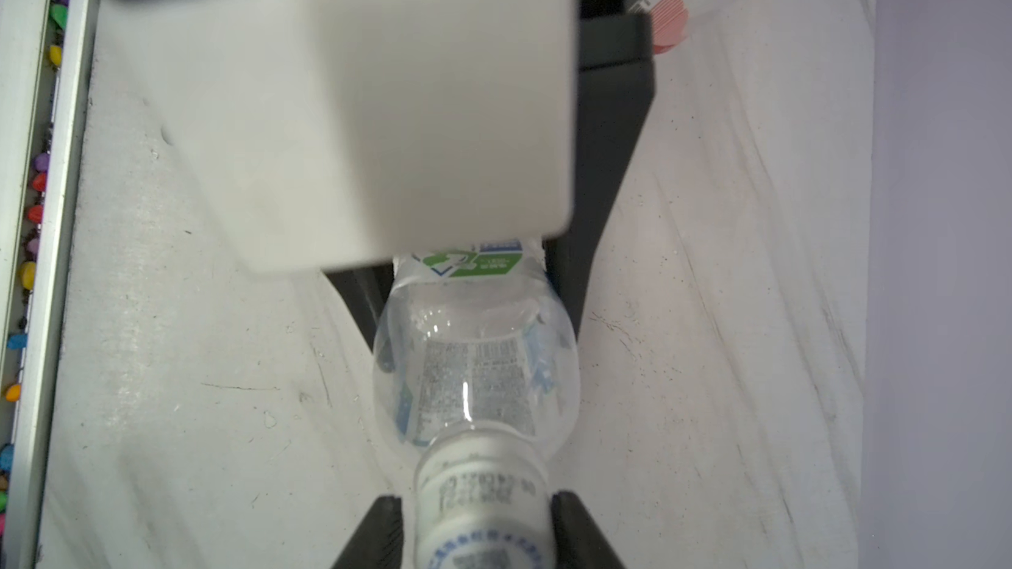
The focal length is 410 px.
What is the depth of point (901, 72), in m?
0.467
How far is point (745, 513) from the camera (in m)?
0.394
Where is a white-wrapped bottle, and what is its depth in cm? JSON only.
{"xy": [477, 375], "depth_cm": 10.9}
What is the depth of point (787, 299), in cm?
41.6
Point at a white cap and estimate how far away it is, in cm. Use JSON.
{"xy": [485, 546], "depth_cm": 7.9}
